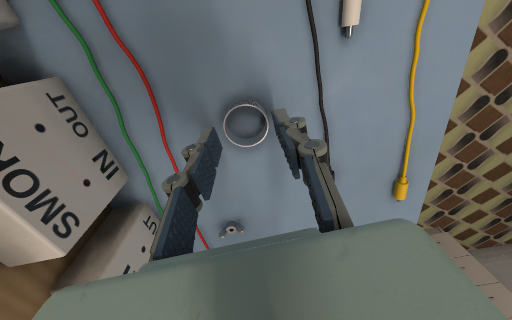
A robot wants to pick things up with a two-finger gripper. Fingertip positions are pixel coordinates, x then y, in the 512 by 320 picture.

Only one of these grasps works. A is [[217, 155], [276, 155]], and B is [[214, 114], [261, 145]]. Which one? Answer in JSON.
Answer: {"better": "B", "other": "misses"}

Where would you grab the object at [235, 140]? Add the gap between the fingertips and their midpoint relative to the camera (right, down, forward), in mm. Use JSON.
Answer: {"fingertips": [[213, 122], [278, 121]], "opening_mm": 68, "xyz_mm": [-10, -40, 209]}

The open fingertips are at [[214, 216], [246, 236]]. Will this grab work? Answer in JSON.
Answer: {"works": true}

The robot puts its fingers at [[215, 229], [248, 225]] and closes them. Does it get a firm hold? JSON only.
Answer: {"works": true}

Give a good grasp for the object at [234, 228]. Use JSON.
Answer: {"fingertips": [[217, 233], [247, 218]]}

